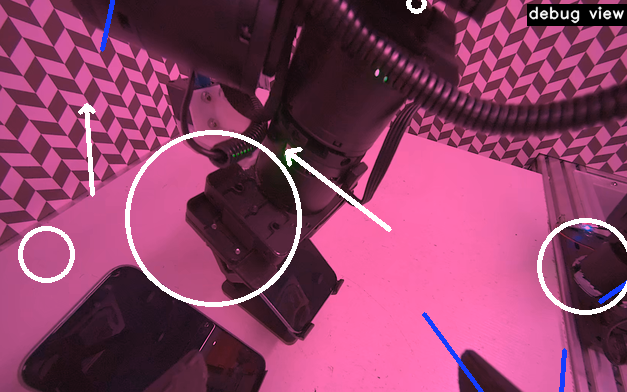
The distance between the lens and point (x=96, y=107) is 17.3 inches.
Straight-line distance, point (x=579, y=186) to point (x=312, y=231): 22.8 inches.
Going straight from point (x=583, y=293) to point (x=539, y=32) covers 16.0 inches.
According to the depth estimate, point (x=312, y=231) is 6.6 inches from the camera.
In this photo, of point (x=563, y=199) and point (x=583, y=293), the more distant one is point (x=563, y=199).
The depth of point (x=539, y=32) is 17.4 inches.
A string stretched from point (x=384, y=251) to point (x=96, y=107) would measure 19.8 inches.
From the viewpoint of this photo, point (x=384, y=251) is 14.2 inches away.
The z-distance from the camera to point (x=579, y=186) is 17.9 inches.
